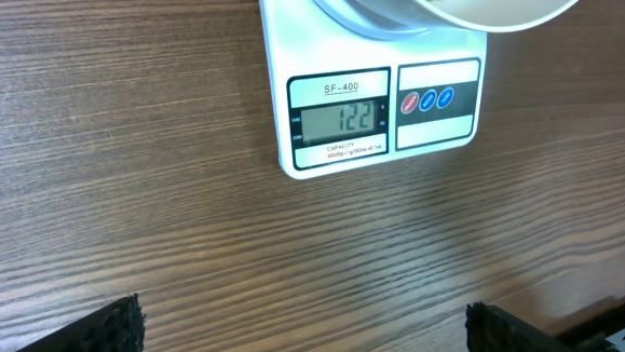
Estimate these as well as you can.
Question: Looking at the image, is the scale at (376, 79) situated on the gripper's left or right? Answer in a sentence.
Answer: Pretty sure it's right.

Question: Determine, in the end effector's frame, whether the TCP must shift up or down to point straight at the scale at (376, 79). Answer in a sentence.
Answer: It's up in the gripper's frame.

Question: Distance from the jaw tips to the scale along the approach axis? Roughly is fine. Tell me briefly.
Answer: The scale: 152 millimetres.

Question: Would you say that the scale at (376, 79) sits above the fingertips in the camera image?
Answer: Yes.

